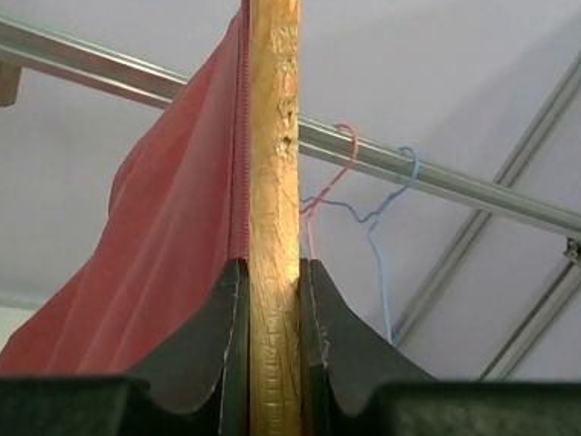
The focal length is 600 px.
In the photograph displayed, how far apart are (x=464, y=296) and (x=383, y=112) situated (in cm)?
43.3

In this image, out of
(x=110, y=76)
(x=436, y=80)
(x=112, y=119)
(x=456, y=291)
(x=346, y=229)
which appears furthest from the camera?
(x=456, y=291)

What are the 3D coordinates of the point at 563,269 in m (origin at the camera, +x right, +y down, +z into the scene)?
(0.408, 0.076, 0.890)

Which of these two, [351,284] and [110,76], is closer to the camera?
[110,76]

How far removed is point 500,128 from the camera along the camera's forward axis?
43.58 inches

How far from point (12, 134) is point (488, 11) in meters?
0.747

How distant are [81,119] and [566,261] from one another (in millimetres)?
731

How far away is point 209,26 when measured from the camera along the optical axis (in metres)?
0.801

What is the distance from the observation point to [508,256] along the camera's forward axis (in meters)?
1.113

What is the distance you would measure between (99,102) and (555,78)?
805mm

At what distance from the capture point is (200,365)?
0.263 ft

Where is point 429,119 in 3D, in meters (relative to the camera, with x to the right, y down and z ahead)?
(0.242, -0.172, 1.033)

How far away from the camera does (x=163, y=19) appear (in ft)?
2.536

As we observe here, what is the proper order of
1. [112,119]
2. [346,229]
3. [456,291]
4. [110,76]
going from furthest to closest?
[456,291], [346,229], [112,119], [110,76]

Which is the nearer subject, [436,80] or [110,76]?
[110,76]

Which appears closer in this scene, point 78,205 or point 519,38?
point 78,205

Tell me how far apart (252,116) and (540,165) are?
3.607ft

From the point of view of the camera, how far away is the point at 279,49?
0.408 ft

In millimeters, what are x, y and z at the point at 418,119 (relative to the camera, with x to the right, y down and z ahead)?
(222, -171, 1025)

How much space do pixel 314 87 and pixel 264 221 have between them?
0.820 metres

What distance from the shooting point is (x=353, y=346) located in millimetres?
88

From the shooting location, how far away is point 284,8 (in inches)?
4.91

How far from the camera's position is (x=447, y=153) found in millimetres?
1093
